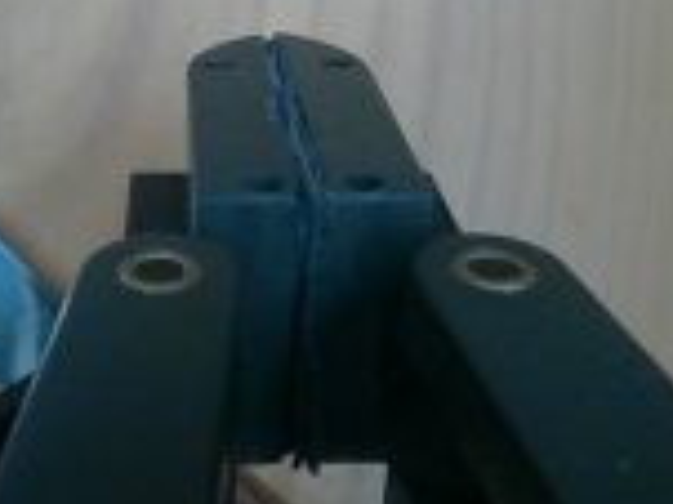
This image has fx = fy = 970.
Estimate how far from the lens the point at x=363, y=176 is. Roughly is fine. 80 mm
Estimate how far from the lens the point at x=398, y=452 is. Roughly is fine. 84 mm
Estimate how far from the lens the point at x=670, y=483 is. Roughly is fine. 58 mm
